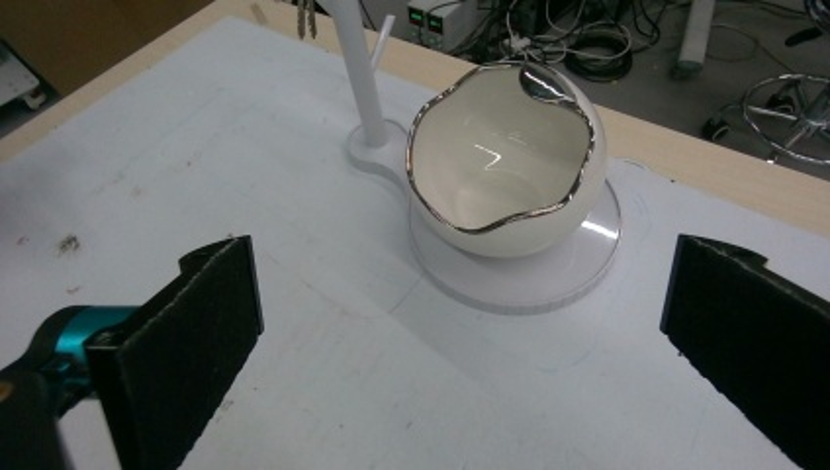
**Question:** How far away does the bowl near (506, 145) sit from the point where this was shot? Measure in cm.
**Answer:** 33.9

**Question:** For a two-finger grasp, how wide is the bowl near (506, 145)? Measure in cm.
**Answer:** 12.2

